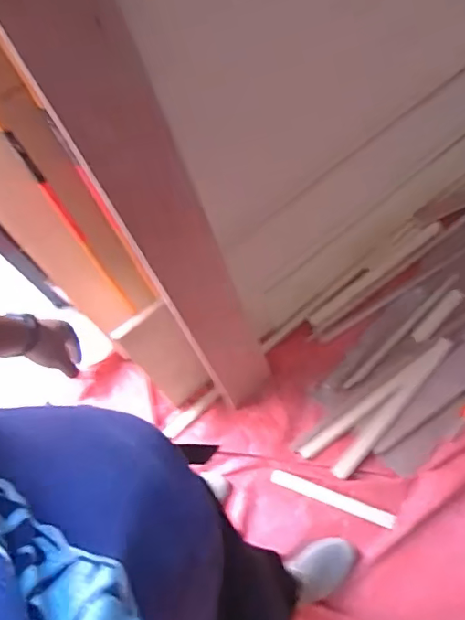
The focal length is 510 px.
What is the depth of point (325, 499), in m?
1.41
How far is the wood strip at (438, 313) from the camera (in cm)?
161.8
